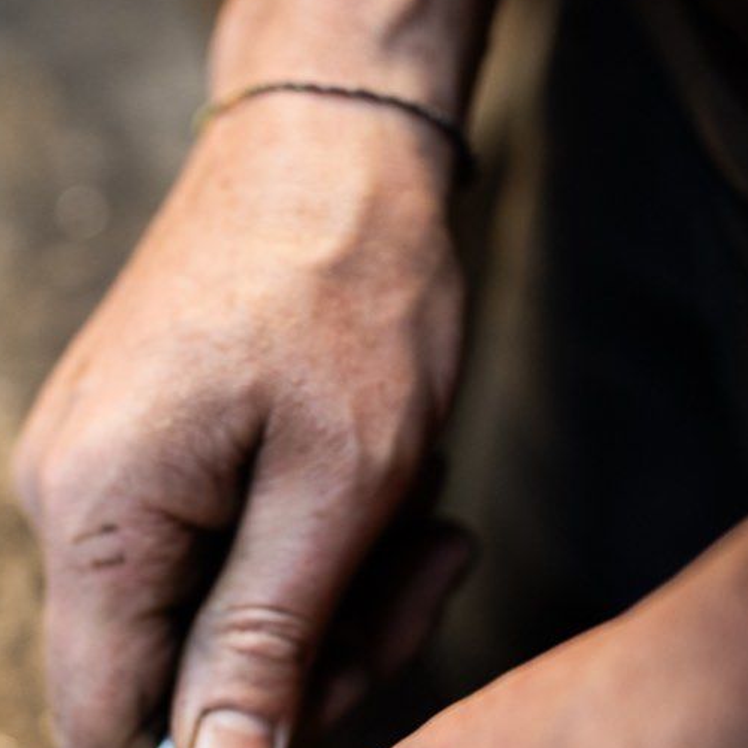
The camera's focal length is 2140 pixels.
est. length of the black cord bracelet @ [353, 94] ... 6.2cm
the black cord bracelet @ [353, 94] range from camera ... 50.2cm
